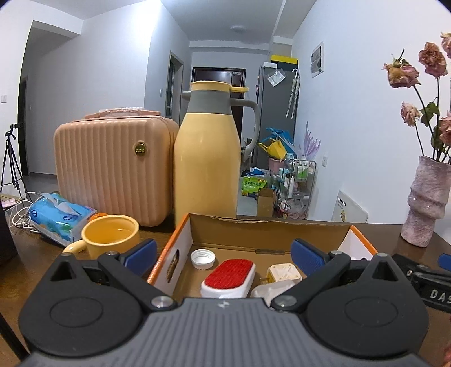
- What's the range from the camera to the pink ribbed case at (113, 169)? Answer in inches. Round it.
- ~15 inches.
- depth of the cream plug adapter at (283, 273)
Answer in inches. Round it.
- ~11 inches.
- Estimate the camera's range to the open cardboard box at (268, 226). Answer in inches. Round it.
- ~15 inches.
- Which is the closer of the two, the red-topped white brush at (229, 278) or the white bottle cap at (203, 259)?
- The red-topped white brush.
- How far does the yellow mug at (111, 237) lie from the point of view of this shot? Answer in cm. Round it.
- ~33 centimetres.
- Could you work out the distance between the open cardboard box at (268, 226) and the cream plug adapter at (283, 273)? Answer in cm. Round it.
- ~11 centimetres.
